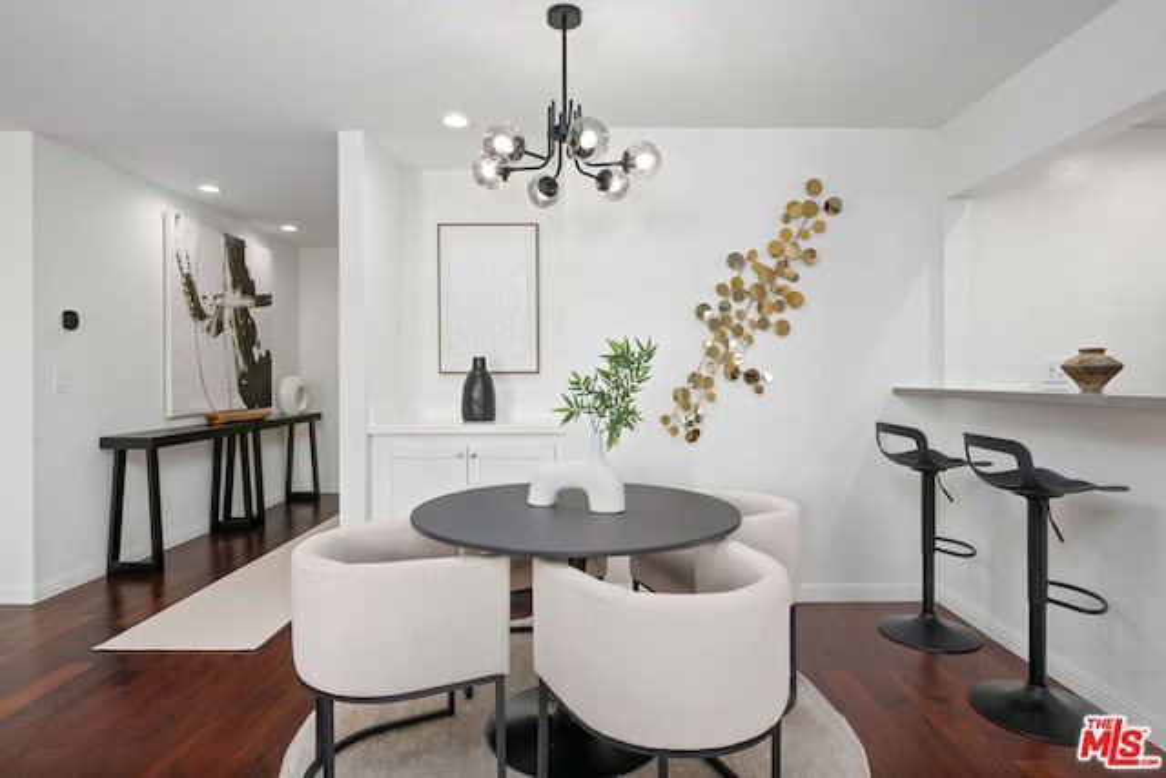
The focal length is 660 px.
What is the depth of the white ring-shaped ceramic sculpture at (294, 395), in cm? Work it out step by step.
Opposite edges: (292, 375), (292, 414)
Physical span ≈ 34.5 cm
Span in the image = 414 - 375 = 39 px
Distance = focal length * physical span / span in the image = 660 * 34.5 / 39 = 583.8 cm
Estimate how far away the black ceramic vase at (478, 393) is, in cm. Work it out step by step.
Opposite edges: (478, 356), (478, 422)
Physical span ≈ 37.2 cm
Span in the image = 422 - 356 = 66 px
Distance = focal length * physical span / span in the image = 660 * 37.2 / 66 = 372.0 cm
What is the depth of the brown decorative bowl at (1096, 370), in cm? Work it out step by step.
Opposite edges: (1080, 391), (1114, 357)
Physical span ≈ 17.5 cm
Span in the image = sqrt((1114 - 1080)^2 + (391 - 357)^2) = 48 px
Distance = focal length * physical span / span in the image = 660 * 17.5 / 48 = 240.6 cm
